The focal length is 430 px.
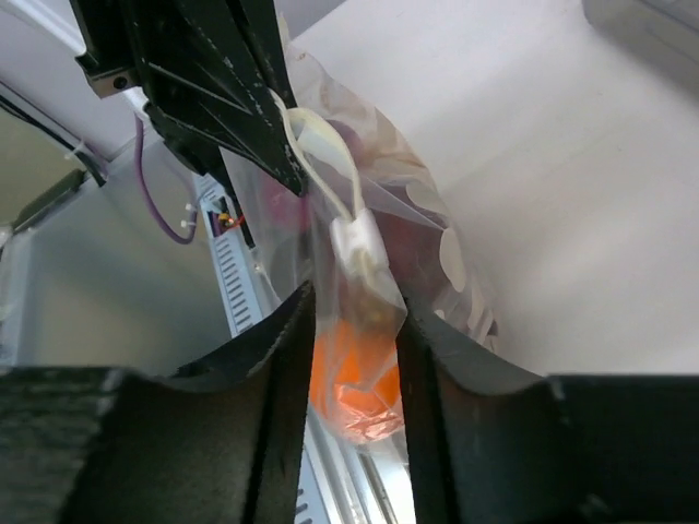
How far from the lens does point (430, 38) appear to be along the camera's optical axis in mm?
546

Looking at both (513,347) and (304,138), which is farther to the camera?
(513,347)

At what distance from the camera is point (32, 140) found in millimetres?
675

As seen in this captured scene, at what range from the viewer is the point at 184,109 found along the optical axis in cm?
18.9

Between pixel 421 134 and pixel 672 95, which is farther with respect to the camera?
pixel 421 134

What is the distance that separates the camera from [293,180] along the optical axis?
178mm

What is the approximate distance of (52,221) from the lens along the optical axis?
31.22 inches

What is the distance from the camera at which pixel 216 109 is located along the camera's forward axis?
180 millimetres

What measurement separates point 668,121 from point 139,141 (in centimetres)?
71.9

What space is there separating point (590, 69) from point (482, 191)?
16.5 centimetres

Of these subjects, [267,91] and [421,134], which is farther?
[421,134]

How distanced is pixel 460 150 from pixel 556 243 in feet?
0.482

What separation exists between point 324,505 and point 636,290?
0.276 metres

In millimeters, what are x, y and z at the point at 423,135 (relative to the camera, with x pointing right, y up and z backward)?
(75, 141, -468)

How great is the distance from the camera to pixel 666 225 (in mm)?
311

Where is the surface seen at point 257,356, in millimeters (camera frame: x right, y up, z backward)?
(-20, -19, -88)

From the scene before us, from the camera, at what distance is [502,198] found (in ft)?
1.265

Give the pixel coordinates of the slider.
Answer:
(355,246)
